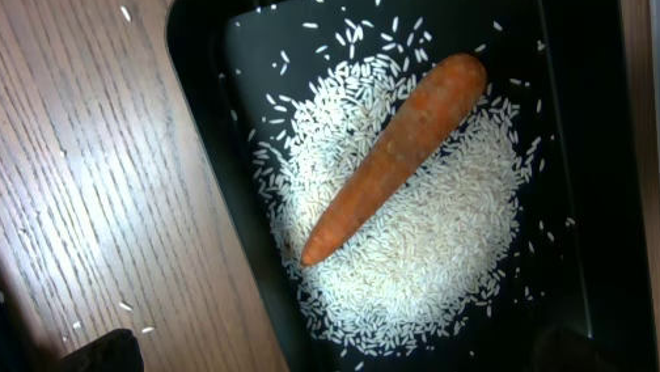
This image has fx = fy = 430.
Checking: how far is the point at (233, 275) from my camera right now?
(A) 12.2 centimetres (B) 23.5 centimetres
B
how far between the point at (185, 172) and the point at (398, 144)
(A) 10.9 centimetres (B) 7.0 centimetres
A
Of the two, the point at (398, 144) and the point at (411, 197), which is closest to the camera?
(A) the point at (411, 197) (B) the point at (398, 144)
B
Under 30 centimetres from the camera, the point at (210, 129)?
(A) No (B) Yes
B
